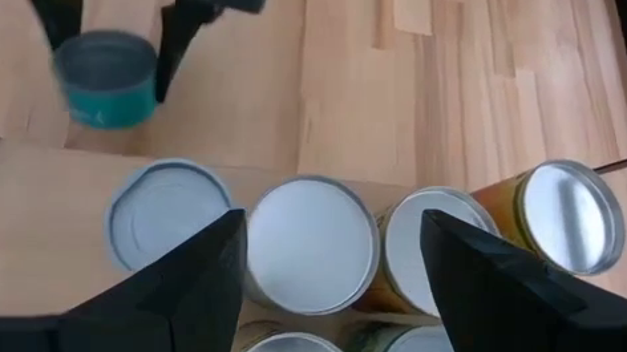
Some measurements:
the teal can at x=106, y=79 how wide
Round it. 6 cm wide.
